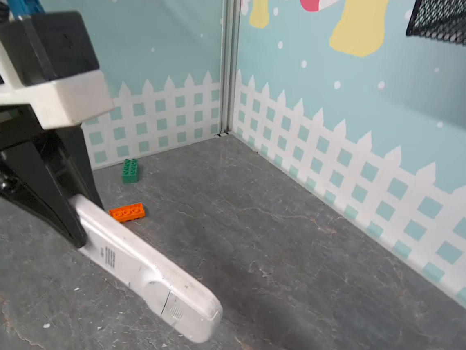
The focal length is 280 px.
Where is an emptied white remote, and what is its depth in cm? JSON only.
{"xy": [173, 293], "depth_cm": 20.0}
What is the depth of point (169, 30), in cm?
66.7
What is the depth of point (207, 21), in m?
0.704
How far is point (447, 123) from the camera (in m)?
0.422
